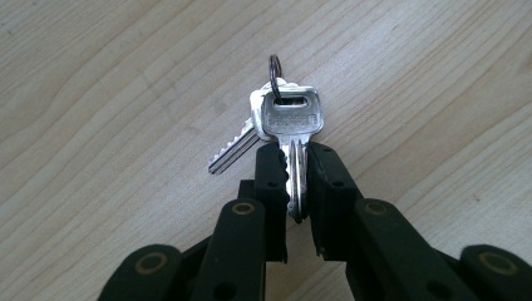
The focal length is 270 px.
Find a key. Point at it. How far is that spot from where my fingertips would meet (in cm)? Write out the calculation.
Where the fingertips would meet: pixel (289, 168), depth ~ 11.4 cm
Key: pixel (292, 119), depth ~ 9.8 cm
Ahead = object depth - fingertip depth = 9.8 - 11.4 = -1.6 cm
Right of the fingertips ~ 0.0 cm
Down from the fingertips ~ -1.8 cm
Straight-line distance = sqrt(ahead**2 + right**2 + down**2) = sqrt((-1.6)**2 + 0.0**2 + (-1.8)**2) = 2.4 cm
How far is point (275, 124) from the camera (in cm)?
9.8
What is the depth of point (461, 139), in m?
0.12
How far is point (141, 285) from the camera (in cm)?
5.0
